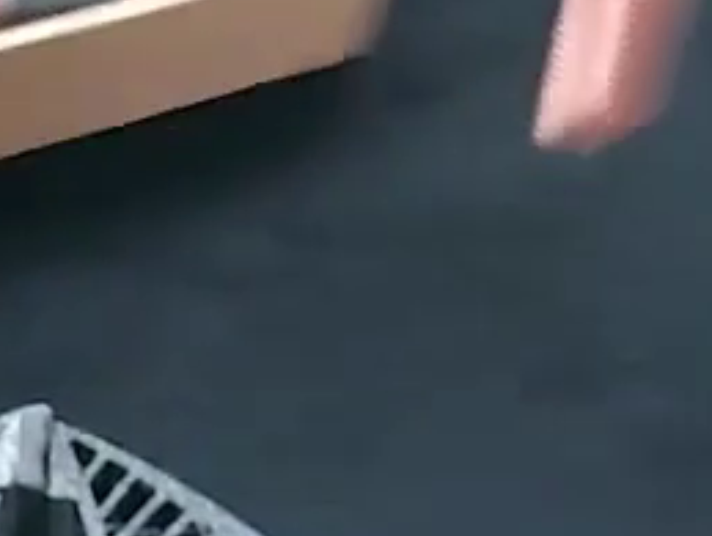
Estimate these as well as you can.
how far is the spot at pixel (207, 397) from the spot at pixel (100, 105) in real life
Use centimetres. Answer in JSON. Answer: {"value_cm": 7.6}
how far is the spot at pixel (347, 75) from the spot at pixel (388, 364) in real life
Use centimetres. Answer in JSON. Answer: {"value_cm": 8.8}
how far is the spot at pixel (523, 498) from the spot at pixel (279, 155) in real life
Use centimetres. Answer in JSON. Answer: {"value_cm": 10.2}
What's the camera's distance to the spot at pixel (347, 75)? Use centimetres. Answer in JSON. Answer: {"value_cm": 33.8}
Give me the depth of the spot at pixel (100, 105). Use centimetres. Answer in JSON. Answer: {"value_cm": 29.5}
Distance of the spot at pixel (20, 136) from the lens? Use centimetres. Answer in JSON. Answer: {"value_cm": 28.8}
